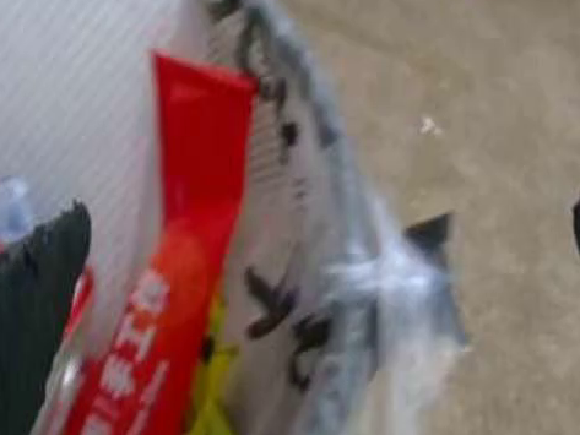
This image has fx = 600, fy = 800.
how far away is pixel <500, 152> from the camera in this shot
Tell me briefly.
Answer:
Pixel <500, 152> lies at roughly 87 centimetres from the camera.
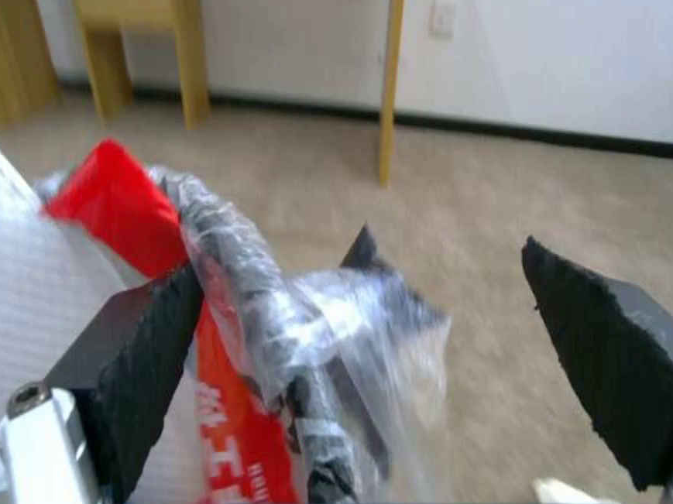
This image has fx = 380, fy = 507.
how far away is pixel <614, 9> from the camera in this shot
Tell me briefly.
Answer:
Pixel <614, 9> lies at roughly 137 centimetres from the camera.
